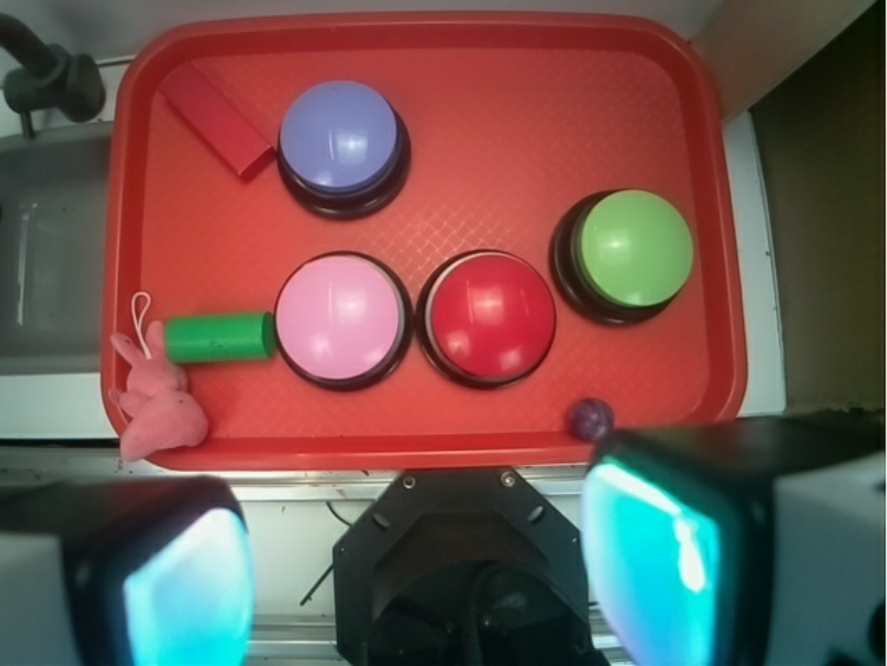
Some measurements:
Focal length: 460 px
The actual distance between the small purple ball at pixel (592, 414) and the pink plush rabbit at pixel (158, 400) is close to 25.5 cm.
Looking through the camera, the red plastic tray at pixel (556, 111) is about 30.9 cm away.
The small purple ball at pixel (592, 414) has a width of 2.9 cm.
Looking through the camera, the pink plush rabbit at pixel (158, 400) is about 25.1 cm away.
